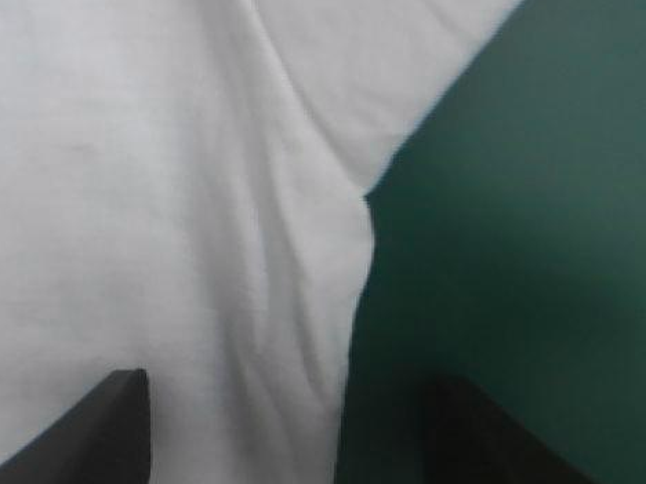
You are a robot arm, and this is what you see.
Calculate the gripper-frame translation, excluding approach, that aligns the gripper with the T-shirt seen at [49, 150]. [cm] 4.2 left, then 4.6 up
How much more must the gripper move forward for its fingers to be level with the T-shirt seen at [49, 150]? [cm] 1.5
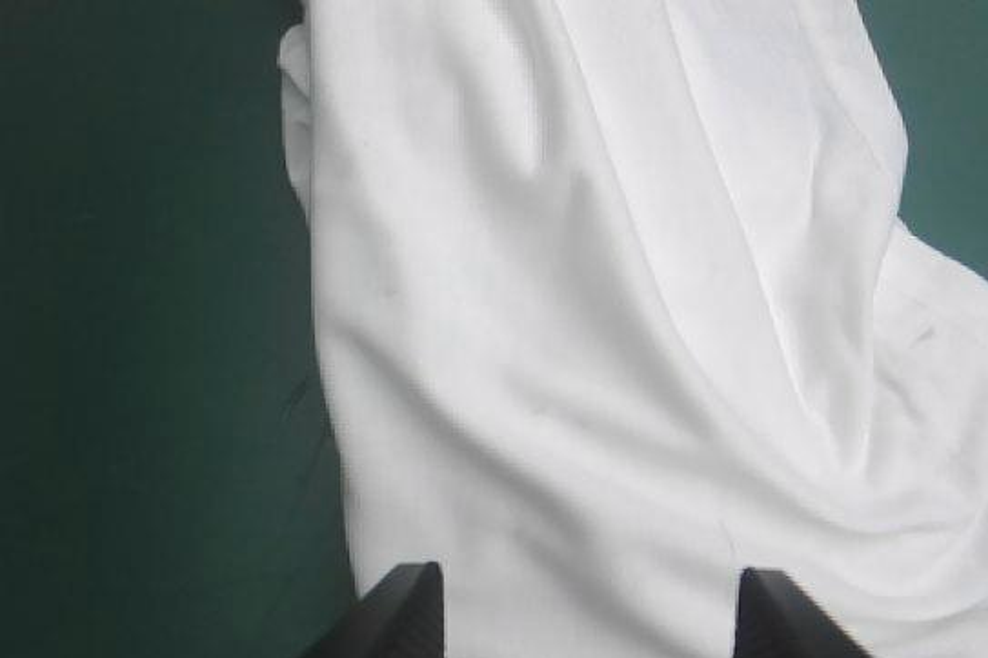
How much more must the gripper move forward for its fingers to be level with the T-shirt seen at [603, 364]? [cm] 15.1
